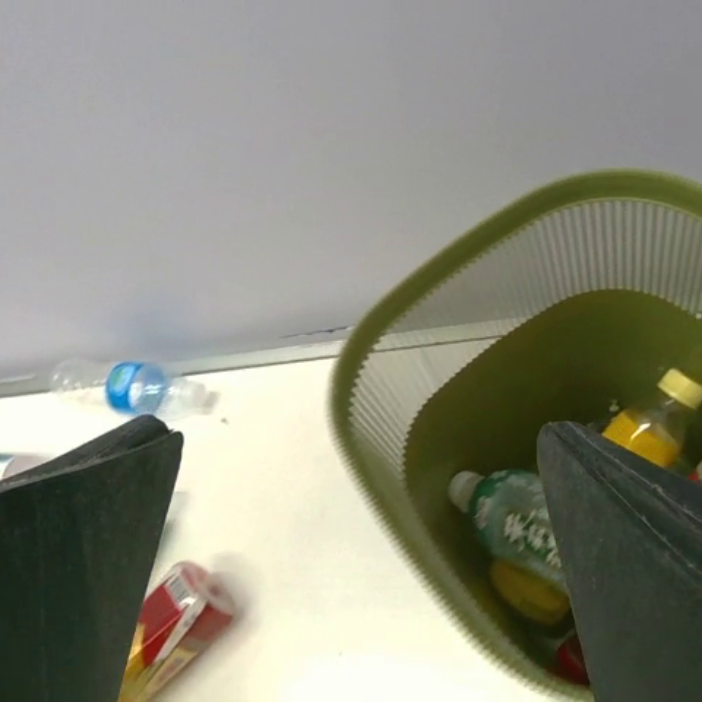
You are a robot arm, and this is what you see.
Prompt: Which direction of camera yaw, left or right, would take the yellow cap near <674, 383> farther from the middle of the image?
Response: left

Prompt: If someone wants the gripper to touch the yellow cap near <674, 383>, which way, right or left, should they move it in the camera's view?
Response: right

